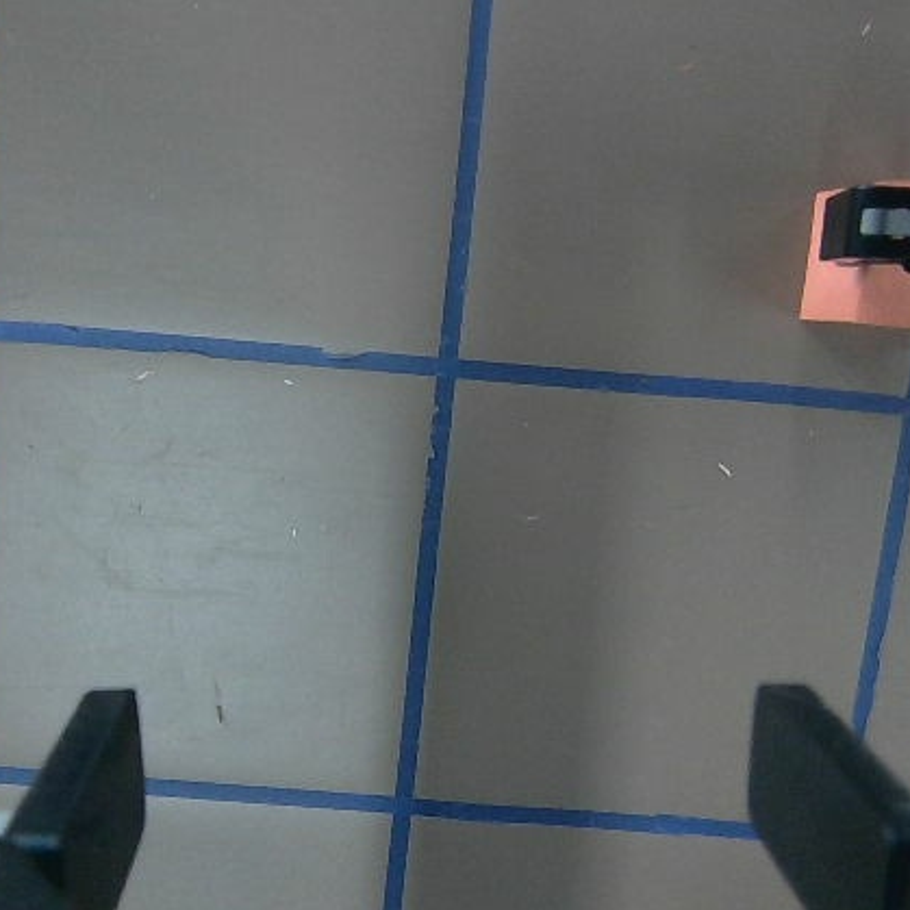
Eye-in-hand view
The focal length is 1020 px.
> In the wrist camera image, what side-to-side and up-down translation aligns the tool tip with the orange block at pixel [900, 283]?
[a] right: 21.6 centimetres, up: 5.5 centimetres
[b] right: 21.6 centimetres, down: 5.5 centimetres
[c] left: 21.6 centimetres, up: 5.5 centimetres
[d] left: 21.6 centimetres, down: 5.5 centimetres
[a] right: 21.6 centimetres, up: 5.5 centimetres
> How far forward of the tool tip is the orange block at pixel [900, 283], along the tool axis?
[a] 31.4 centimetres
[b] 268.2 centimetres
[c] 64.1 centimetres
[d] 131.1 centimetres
[a] 31.4 centimetres
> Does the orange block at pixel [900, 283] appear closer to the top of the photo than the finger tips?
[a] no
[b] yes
[b] yes
